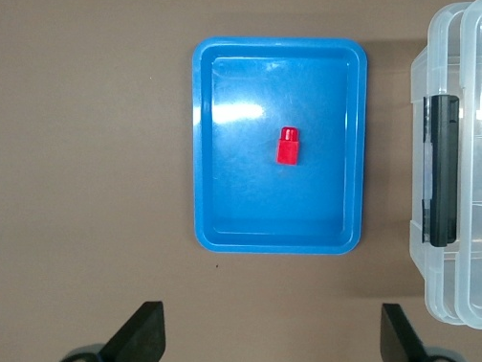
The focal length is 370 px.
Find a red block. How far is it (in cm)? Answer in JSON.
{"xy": [290, 146], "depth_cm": 56.6}
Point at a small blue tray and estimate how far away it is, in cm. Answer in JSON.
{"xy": [211, 143], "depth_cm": 59.7}
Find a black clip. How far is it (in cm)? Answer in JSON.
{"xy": [443, 171], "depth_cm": 42.8}
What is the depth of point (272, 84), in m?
0.588
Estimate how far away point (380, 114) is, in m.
0.592
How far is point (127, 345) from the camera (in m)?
0.118
